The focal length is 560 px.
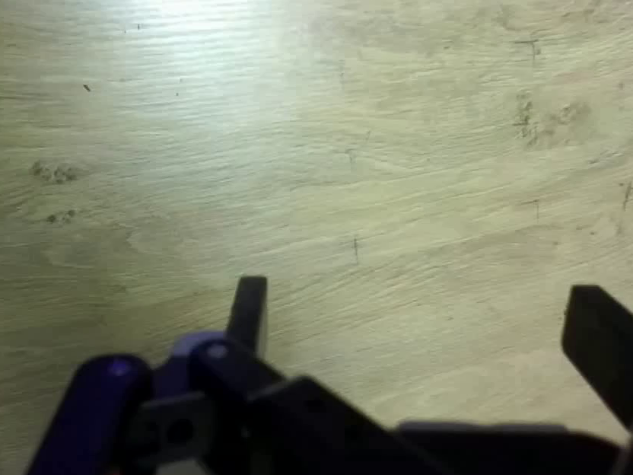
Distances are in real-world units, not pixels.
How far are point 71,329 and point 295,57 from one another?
0.758ft

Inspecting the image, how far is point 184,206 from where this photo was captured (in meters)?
0.366

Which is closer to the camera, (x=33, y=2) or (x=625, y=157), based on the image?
(x=33, y=2)

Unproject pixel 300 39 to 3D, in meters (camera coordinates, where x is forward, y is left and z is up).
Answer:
(0.370, 0.011, 0.130)

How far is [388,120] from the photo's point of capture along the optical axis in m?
0.399

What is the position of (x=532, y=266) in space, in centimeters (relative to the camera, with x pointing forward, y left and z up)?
(46.1, -17.6, -2.4)

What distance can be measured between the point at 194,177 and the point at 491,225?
232 millimetres

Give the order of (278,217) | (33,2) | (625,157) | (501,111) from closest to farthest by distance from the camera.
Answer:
(33,2) → (278,217) → (501,111) → (625,157)

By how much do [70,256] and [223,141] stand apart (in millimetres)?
122

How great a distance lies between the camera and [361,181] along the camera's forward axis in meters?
0.402

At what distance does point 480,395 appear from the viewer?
1.536 feet

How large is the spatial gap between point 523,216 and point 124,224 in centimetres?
30.3

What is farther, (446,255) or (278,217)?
(446,255)

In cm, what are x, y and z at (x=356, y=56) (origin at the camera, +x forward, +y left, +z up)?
(38.3, -2.7, 12.3)

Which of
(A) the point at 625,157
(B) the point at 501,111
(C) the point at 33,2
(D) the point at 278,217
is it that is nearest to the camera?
(C) the point at 33,2

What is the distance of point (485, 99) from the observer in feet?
1.378

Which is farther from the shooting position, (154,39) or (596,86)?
(596,86)

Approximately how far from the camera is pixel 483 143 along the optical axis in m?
0.427

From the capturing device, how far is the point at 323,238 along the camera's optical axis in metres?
0.401

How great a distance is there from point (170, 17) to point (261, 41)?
0.058 meters

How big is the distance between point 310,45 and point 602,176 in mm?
267

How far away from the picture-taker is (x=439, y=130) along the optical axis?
41.3cm

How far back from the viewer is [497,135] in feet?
1.407
